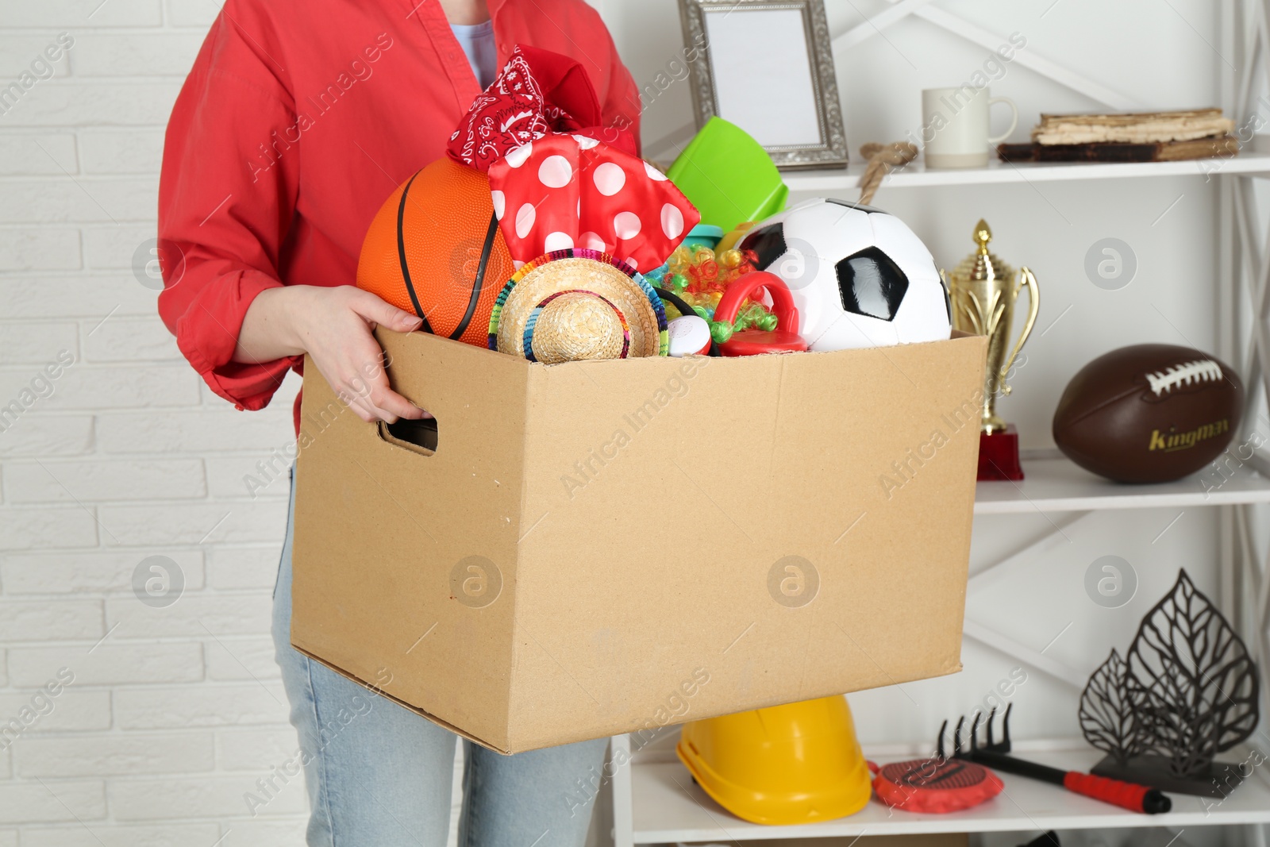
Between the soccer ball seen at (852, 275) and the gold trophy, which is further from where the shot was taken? gold trophy
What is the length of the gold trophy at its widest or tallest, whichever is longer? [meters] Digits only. 0.37
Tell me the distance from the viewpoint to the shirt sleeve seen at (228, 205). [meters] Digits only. 1.53
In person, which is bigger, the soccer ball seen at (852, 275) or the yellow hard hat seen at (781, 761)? yellow hard hat
